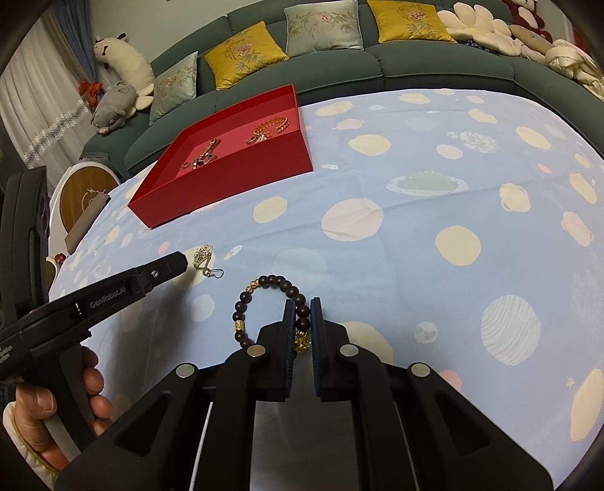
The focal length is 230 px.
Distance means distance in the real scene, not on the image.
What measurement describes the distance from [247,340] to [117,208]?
48.3 cm

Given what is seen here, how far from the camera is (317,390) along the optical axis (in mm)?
68

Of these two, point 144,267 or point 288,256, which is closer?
point 144,267

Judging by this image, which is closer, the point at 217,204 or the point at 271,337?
the point at 271,337

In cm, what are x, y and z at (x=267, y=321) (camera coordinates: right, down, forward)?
(-2.3, 5.0, 14.6)

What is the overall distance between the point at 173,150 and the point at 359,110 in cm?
32.5

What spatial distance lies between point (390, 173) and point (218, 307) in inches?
7.40

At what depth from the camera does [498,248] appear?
0.398ft

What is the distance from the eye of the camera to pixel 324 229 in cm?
18.0

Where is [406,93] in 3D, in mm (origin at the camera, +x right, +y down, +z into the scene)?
(179, -259, 308)

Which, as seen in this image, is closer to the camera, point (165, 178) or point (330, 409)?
point (330, 409)

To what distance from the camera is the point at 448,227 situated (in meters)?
0.146

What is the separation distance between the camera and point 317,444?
90 mm

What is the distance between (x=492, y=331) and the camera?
0.310ft

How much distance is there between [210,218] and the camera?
237mm

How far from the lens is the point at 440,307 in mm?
116

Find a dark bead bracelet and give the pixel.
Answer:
(264, 298)

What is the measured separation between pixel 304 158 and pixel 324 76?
2.439ft
